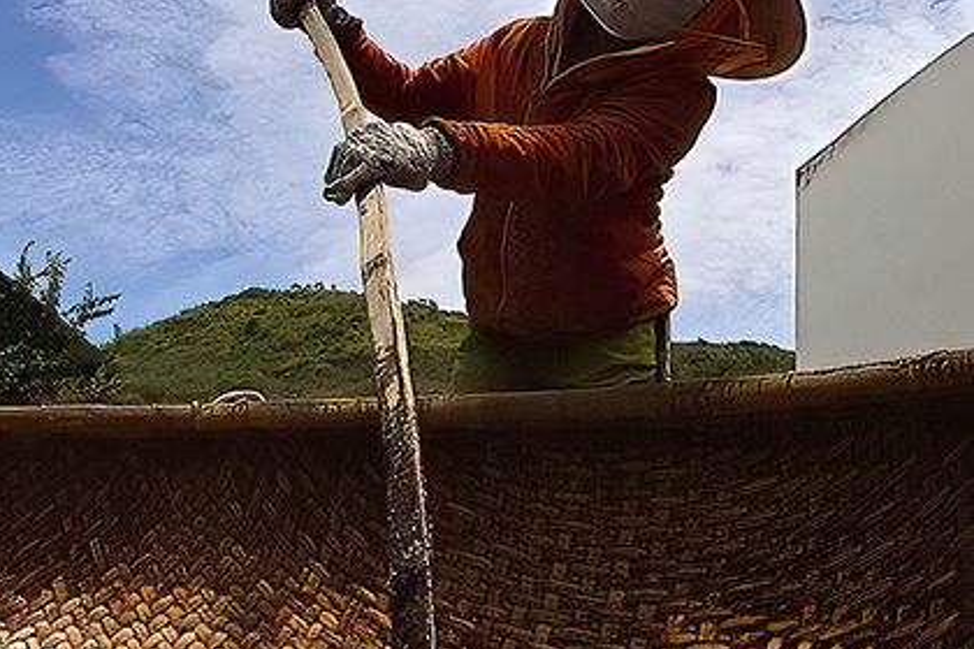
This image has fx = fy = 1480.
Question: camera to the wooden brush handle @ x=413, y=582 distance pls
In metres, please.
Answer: 1.44

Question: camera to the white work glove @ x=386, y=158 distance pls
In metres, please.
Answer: 1.77

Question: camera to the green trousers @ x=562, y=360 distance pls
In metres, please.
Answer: 2.44

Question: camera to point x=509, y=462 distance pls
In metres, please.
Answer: 2.26

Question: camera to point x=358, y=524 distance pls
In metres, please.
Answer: 2.35

